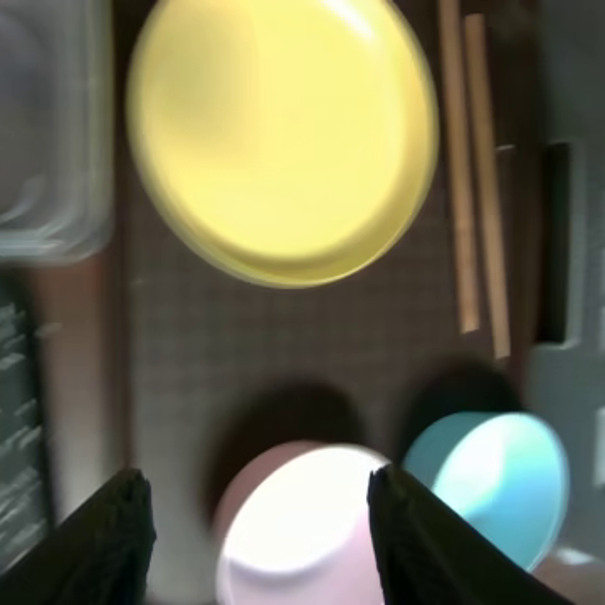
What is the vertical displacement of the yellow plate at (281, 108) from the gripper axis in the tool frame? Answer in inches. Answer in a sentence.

In tool coordinates, the vertical delta from the gripper's pointing axis to the yellow plate at (281, 108) is 1.3in up.

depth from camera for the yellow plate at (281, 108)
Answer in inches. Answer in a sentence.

The yellow plate at (281, 108) appears at a camera distance of 12.6in.

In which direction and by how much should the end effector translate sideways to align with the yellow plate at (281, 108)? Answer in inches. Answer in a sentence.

Taken left-right from the claw, the yellow plate at (281, 108) is located 0.6in to the right.

